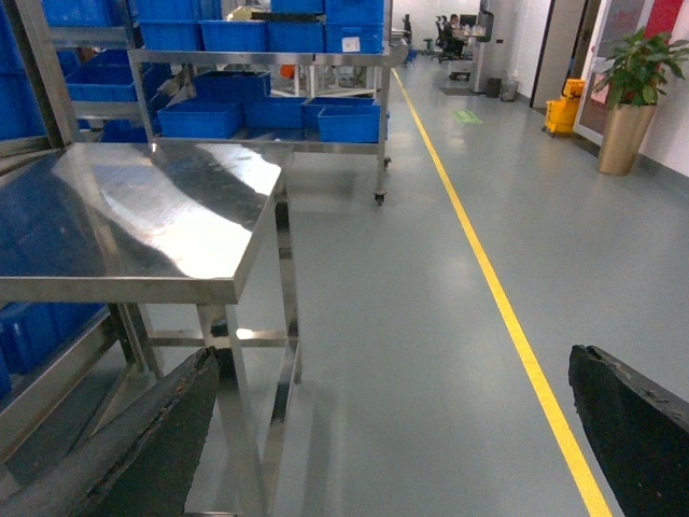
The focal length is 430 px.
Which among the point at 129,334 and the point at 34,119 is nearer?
the point at 34,119

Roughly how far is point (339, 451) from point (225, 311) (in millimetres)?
823

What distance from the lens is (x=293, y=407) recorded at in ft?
4.44

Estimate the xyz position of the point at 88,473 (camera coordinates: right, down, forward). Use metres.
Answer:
(-0.038, 0.030, 0.063)

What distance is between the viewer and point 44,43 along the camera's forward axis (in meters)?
0.94

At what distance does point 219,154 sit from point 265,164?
0.14 meters

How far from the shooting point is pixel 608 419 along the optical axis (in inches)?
3.38

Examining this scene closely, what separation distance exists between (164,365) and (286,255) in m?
0.67

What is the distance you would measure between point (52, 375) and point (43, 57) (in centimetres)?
74.7

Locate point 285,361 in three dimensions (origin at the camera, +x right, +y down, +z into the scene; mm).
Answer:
(-191, 270, 1255)

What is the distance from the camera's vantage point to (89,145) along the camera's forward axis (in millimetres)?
1038

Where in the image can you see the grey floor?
[431, 280]

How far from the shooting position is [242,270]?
0.56 meters

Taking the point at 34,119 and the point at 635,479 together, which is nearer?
the point at 635,479

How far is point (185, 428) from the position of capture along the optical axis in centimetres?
8.3

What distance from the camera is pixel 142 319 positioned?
1296mm

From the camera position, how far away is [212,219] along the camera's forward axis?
67.7cm

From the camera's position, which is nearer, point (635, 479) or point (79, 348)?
point (635, 479)
